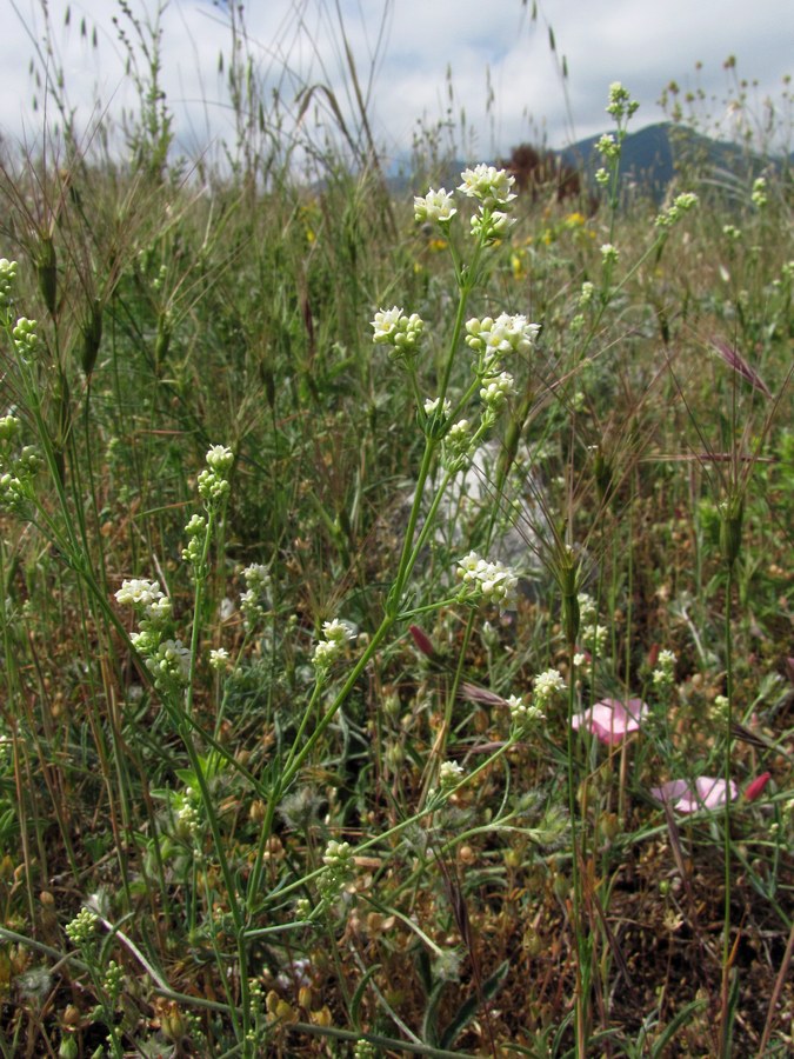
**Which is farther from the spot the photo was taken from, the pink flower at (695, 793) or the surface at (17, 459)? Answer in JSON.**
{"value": "pink flower at (695, 793)"}

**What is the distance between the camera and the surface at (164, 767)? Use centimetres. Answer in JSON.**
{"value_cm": 43}

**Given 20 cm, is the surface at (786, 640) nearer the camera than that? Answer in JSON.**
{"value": false}

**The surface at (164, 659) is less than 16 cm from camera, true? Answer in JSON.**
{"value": false}

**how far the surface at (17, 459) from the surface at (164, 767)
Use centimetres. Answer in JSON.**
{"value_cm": 14}

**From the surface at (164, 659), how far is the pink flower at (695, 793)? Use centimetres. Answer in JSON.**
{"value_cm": 20}

